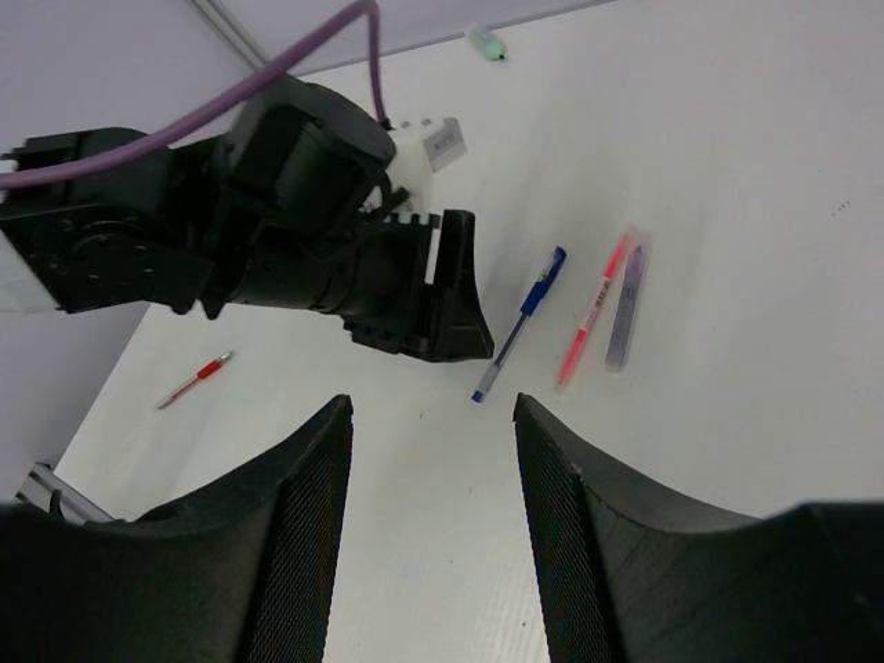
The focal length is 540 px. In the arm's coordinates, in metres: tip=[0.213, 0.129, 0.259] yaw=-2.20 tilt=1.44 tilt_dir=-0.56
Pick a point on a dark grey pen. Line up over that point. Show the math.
Dark grey pen: at (625, 321)
Going straight down, the gripper lands at: (633, 551)
Gap right in the image: about 0.027 m
Gap up in the image: about 0.158 m
Image right, in the arm's axes = (cos(yaw), sin(yaw)) = (cos(-2.20), sin(-2.20)) = (-0.589, -0.808)
Image up, in the arm's axes = (-sin(yaw), cos(yaw)) = (0.808, -0.589)
Move = gap right * image right + gap up * image up = 0.027 * (-0.589, -0.808) + 0.158 * (0.808, -0.589) = (0.112, -0.115) m
New position = tip + move = (0.213, 0.129) + (0.112, -0.115) = (0.325, 0.014) m
Distance to move = sqrt(0.112^2 + (-0.115)^2) = 0.161 m
Lined up already (within 0.02 m)? 0.161 >= 0.02, so no
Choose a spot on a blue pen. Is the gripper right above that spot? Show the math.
Blue pen: at (539, 290)
Going straight down, the gripper lands at: (633, 551)
Gap right in the image: about -0.033 m
Gap up in the image: about 0.205 m
Image right, in the arm's axes = (cos(yaw), sin(yaw)) = (cos(-2.20), sin(-2.20)) = (-0.589, -0.808)
Image up, in the arm's axes = (-sin(yaw), cos(yaw)) = (0.808, -0.589)
Move = gap right * image right + gap up * image up = -0.033 * (-0.589, -0.808) + 0.205 * (0.808, -0.589) = (0.185, -0.094) m
New position = tip + move = (0.213, 0.129) + (0.185, -0.094) = (0.398, 0.035) m
Distance to move = sqrt(0.185^2 + (-0.094)^2) = 0.208 m
Lined up (within 0.02 m)? 0.208 >= 0.02, so no
